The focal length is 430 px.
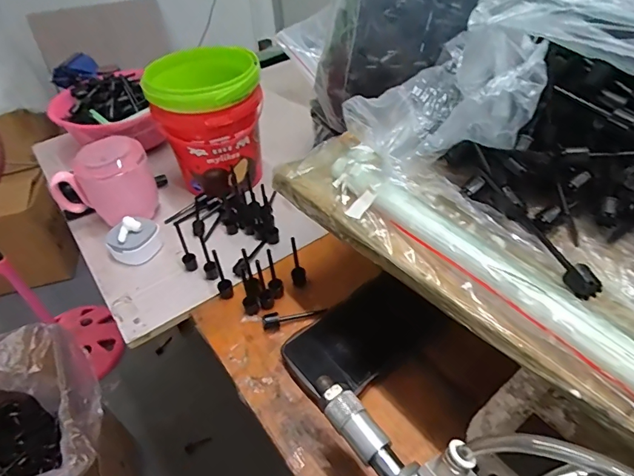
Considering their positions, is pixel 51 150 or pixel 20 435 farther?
pixel 20 435

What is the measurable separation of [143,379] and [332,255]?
0.986m

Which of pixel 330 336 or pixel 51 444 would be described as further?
pixel 51 444

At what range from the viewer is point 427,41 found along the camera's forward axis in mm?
430

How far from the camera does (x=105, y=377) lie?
46.95 inches

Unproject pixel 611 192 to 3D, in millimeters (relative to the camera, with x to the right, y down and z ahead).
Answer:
(193, -30, 281)

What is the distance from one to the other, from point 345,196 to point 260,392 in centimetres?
18.1

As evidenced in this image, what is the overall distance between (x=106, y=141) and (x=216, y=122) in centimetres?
14.1

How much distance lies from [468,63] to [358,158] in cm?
10.9

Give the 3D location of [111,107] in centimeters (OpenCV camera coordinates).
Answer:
(-29.3, -18.7, 61.3)

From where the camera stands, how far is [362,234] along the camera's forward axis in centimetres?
30.6

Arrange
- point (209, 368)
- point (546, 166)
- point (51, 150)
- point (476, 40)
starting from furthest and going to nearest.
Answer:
point (209, 368)
point (51, 150)
point (546, 166)
point (476, 40)

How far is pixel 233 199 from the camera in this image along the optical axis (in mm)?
552

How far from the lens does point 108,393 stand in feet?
3.881

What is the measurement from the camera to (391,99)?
12.47 inches

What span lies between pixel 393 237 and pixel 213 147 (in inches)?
11.47

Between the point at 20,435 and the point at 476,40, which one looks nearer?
the point at 476,40

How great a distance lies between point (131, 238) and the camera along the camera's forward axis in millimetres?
482

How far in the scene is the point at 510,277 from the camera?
0.243m

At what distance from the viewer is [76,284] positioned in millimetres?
1476

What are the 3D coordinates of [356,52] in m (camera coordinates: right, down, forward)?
(0.039, -0.181, 0.419)

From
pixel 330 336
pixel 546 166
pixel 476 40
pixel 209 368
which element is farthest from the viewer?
pixel 209 368

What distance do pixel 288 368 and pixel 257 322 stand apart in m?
0.066
